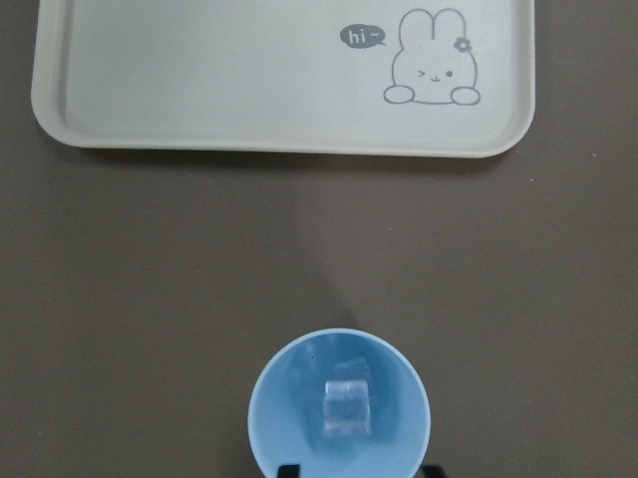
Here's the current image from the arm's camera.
what is distance of point <445, 163> to the camera
Use cm. Somewhere near 28.7 centimetres.
Tell me if point <55, 85> is beyond 70 centimetres from the camera. No
What distance separates point <18, 83> from point <212, 15> (cm)? roughly 13.4 centimetres
